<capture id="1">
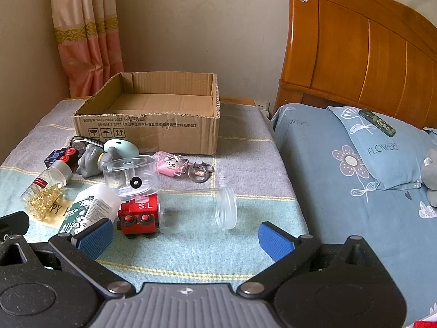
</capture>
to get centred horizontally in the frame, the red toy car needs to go right.
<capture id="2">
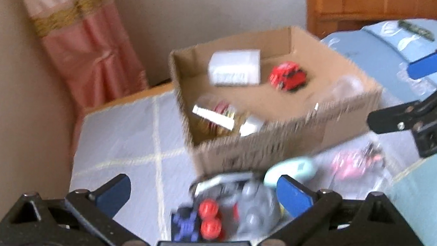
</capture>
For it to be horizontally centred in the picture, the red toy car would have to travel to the left.
